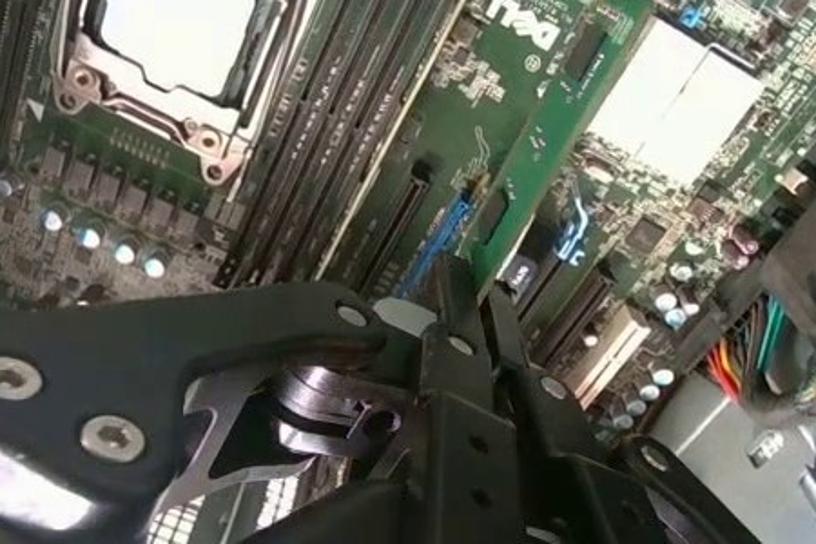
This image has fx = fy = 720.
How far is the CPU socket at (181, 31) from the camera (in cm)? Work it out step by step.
Real span ≈ 7.7 cm
Edge pixels: (64, 15), (294, 48)
Span in pixels = sqrt((294 - 64)^2 + (48 - 15)^2) = 232 px
Depth = focal length * real span / span in pixels = 720 * 7.7 / 232 = 23.9 cm
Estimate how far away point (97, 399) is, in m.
0.077
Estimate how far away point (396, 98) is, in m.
0.249
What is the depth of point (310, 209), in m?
0.271
